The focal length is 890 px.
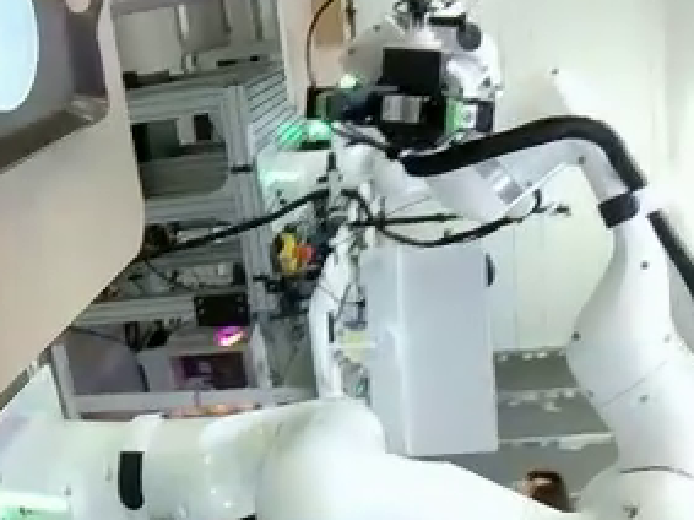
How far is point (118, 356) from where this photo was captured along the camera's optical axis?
295.9 cm

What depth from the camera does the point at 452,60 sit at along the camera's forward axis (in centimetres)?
78.7

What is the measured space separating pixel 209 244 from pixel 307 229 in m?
0.278

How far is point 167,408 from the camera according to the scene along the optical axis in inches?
98.43

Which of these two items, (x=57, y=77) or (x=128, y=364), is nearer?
(x=57, y=77)

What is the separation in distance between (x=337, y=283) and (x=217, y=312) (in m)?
0.363

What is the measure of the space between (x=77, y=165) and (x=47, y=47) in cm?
11.8

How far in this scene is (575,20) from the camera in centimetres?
512.9

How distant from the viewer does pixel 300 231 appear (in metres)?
2.465

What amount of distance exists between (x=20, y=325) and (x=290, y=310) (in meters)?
1.873

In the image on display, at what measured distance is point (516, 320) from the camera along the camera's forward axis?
518.8 cm

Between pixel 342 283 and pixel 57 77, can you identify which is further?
pixel 342 283

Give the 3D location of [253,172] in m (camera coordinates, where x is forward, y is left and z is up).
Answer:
(2.228, 0.232, 0.221)

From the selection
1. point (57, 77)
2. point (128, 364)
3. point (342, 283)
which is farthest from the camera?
point (128, 364)

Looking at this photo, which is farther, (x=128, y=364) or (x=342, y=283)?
(x=128, y=364)

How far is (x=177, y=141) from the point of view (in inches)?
114.04

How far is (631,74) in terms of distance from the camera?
480.5 cm

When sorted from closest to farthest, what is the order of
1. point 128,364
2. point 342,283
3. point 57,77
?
point 57,77 → point 342,283 → point 128,364

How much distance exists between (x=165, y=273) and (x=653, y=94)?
3.302 meters

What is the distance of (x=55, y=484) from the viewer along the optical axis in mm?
818

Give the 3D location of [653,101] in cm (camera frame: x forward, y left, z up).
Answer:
(475.8, -171.3, 90.5)

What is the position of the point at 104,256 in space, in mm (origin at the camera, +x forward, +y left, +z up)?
(845, 235, 6)

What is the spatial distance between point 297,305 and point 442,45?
5.795ft
